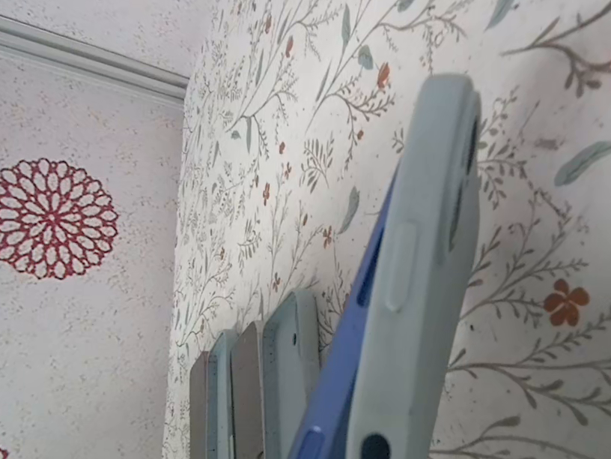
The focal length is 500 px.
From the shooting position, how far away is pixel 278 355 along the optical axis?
0.34m

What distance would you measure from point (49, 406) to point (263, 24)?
0.56m

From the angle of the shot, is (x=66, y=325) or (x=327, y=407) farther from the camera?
(x=66, y=325)

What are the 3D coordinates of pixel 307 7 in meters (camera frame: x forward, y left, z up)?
(0.390, -0.005, 0.147)

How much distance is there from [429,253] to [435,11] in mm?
168

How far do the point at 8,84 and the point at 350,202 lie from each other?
2.420ft

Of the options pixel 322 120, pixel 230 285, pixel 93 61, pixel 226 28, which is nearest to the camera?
pixel 322 120

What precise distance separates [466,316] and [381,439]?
0.11m

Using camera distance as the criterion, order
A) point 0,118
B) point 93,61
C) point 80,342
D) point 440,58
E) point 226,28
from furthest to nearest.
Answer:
point 93,61 → point 0,118 → point 80,342 → point 226,28 → point 440,58

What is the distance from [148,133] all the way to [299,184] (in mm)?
611

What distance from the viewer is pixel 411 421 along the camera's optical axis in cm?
8.2

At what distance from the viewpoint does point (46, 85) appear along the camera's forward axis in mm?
858

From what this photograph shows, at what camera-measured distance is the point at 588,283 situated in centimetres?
13.2

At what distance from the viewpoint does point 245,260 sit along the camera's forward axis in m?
0.45

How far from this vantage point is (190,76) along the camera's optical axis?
2.735ft

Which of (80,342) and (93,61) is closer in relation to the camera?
(80,342)

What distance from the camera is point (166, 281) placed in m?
0.84

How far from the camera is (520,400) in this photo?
0.15 m

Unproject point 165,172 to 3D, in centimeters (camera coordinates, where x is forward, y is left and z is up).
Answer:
(89.1, 22.3, 8.1)

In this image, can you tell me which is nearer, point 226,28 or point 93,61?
point 226,28

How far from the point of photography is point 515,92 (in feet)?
0.57

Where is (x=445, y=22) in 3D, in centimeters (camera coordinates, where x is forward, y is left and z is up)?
(22.1, -6.1, 8.1)

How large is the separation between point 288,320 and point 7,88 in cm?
69.6
